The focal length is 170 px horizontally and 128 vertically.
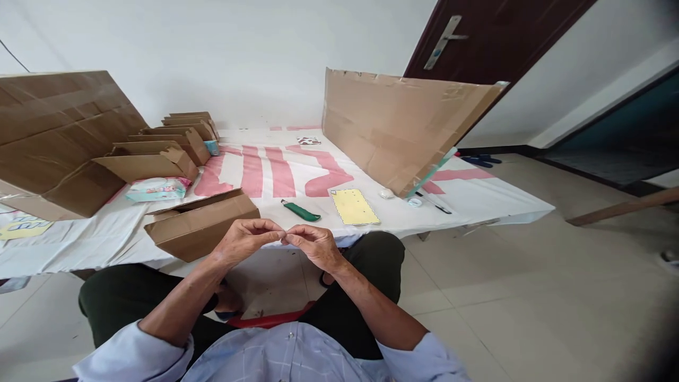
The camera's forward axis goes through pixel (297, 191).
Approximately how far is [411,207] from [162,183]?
2.830ft

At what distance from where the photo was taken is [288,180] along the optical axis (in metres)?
0.696

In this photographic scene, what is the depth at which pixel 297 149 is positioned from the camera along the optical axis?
91.3 cm

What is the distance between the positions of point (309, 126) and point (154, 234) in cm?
119.3

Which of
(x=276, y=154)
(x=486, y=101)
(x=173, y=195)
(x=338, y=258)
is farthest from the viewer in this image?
(x=276, y=154)

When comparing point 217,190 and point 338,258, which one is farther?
point 217,190

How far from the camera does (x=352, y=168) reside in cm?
76.1

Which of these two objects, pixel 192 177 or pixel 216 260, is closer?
pixel 216 260

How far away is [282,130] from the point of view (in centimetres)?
120.2

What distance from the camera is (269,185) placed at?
26.50 inches

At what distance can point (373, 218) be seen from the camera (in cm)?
52.7

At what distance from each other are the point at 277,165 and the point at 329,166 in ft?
0.787

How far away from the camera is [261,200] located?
0.602 meters

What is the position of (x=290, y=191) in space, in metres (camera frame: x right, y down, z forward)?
(-0.025, -0.001, 0.641)

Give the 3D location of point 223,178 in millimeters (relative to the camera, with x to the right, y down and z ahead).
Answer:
(-316, -77, 712)

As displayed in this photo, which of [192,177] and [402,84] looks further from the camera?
[192,177]

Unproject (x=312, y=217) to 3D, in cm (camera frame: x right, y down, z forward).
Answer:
(4.7, 10.6, 52.4)

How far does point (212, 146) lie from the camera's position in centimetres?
82.6

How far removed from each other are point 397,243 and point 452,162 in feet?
2.274

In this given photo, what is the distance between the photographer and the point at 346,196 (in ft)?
2.027

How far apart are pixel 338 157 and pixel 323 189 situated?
1.022ft

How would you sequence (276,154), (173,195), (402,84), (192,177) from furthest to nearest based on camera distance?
(276,154), (192,177), (173,195), (402,84)

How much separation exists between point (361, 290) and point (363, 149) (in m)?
0.643
